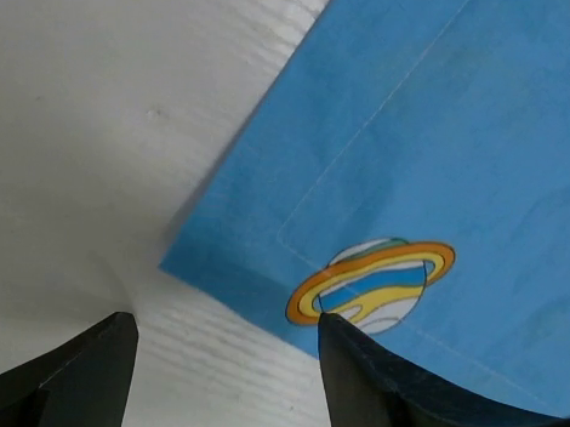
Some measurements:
Input: how far is the blue cloth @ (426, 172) away from the gripper tips
In cm, please.
Output: 7.8
